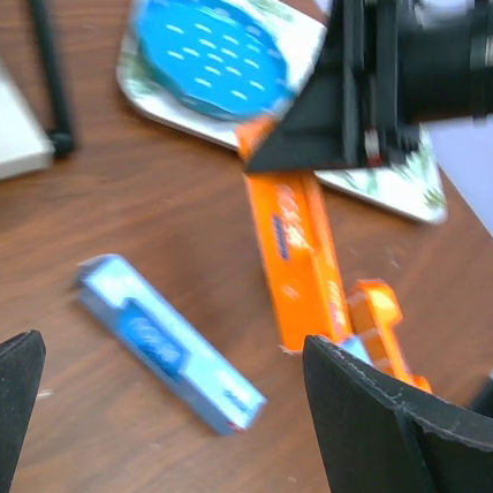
Q1. How long is the light blue carton @ (136,313) in reality (centimetres)?
A1. 17.1

Q2. How wide is the light blue carton @ (136,313), so I know how far to open the claw (centimetres)?
A2. 4.7

Q3. How far is the orange carton @ (293,224) from me, looking through this camera (centimetres)?
A3. 31.4

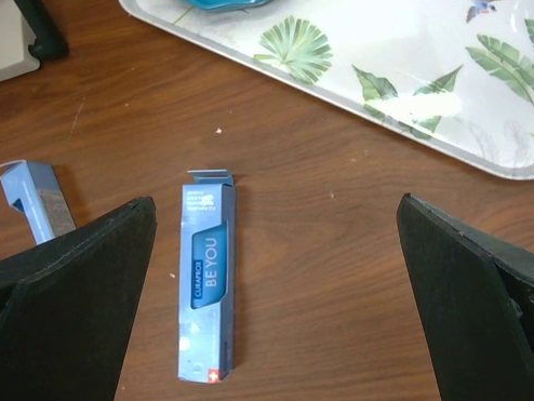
Q4. How long is the blue carton @ (209,199) in reality (centimetres)?
A4. 17.2

Q5. How wide is the blue carton @ (209,199), so I know how far to open the claw (centimetres)?
A5. 4.5

Q6. How far is the blue carton @ (209,199) from me, looking through this camera (centimetres)?
A6. 35.7

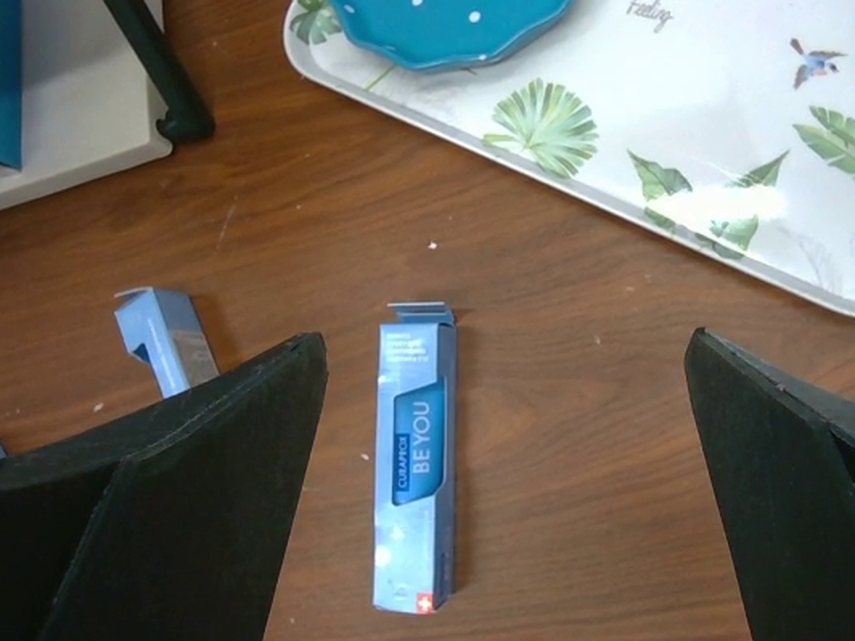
Q7. How far is the blue carton @ (420,341) from me, looking through this camera (centimetres)?
A7. 36.5

